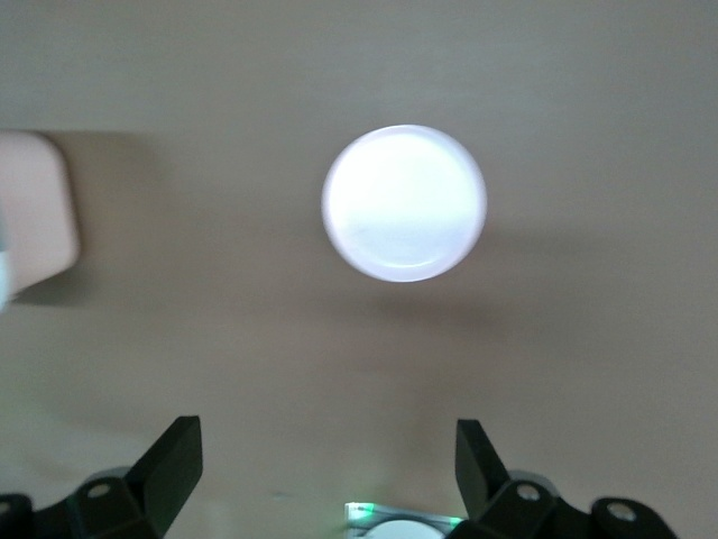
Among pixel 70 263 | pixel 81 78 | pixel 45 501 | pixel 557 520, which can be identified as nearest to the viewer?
pixel 557 520

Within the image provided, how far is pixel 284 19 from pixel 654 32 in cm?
39.4

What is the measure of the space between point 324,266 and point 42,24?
18.56 inches

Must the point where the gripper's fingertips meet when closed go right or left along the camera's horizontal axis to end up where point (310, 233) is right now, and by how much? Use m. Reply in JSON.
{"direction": "left", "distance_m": 0.056}

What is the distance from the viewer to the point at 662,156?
46.7 centimetres

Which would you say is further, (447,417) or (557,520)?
(447,417)

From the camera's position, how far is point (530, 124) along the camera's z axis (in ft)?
1.579

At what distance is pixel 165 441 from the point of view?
0.418 ft

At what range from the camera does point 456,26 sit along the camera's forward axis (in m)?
0.468

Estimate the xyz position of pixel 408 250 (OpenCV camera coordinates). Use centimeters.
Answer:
(5.9, -2.5, 54.1)

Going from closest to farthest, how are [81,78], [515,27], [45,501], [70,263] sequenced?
[515,27] < [81,78] < [70,263] < [45,501]

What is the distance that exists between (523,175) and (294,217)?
282 mm

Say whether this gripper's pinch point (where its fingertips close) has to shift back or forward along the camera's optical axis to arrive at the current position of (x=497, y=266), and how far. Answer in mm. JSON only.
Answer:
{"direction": "forward", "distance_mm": 367}

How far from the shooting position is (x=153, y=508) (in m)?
0.117

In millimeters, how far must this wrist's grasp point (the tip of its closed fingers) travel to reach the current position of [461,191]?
399

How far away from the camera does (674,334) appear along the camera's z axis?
516 millimetres

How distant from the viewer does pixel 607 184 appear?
484 mm

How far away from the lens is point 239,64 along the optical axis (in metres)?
0.519

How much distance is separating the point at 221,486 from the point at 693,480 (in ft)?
2.247

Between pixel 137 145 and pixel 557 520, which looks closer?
pixel 557 520

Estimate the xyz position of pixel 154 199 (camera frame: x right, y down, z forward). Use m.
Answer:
(-0.282, -0.098, 0.587)

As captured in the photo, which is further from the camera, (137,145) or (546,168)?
(137,145)

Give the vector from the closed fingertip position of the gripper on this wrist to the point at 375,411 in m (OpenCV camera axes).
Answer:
(0.030, 0.140, 0.454)

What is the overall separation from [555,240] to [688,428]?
30.0 cm

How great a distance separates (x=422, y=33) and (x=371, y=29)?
57 mm

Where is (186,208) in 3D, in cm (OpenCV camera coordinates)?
(-23.5, -8.5, 58.2)

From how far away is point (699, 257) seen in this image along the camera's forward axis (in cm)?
48.8
